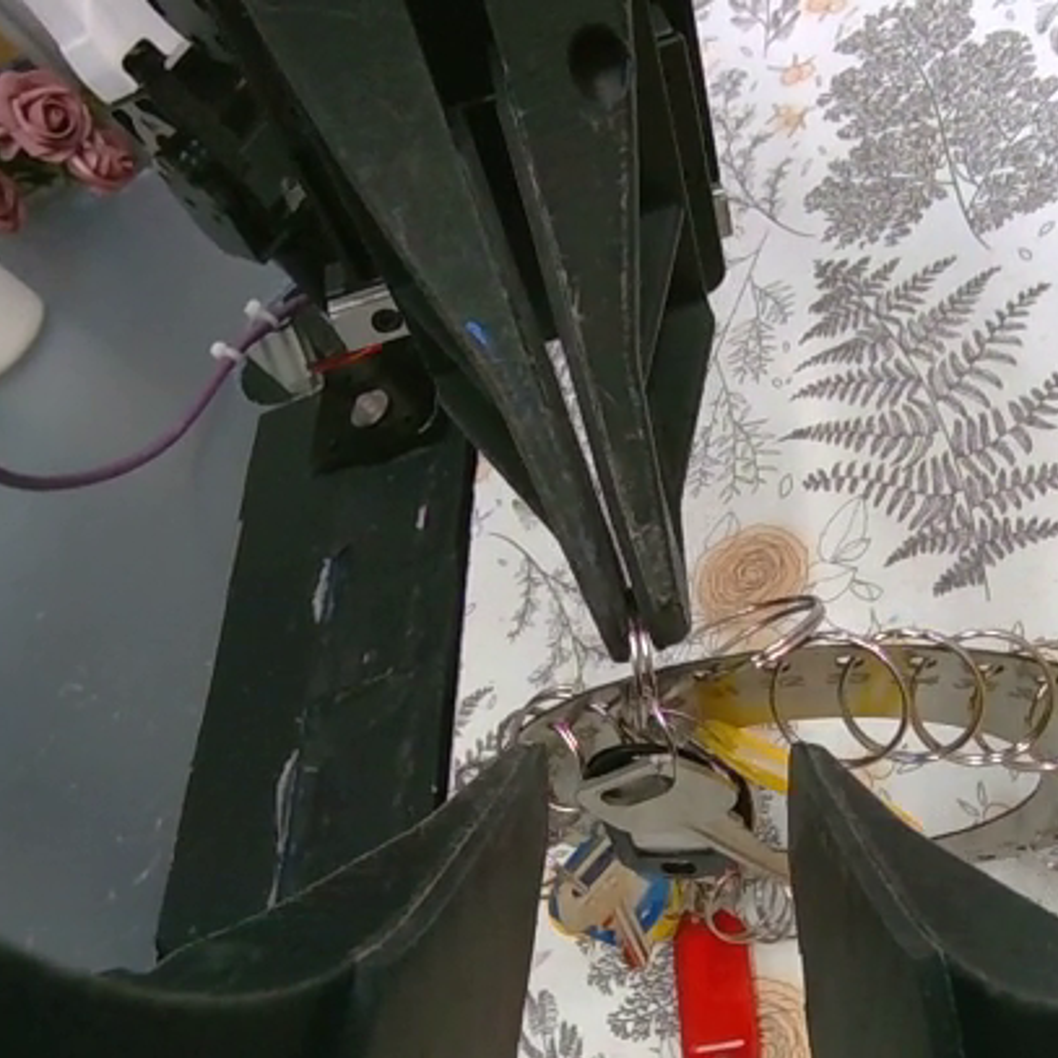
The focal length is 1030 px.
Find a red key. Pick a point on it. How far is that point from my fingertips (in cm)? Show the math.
Where the fingertips would meet: pixel (664, 767), depth ≈ 14.9 cm
Red key: pixel (710, 968), depth ≈ 27.1 cm
Ahead = object depth - fingertip depth = 27.1 - 14.9 = 12.2 cm
Right of the fingertips ≈ 1.1 cm
Down from the fingertips ≈ 6.9 cm
Straight-line distance = sqrt(ahead^2 + right^2 + down^2) = sqrt(12.2^2 + 1.1^2 + 6.9^2) = 14.1 cm
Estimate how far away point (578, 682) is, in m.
0.35
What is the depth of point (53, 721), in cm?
46.5
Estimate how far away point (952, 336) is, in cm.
34.8
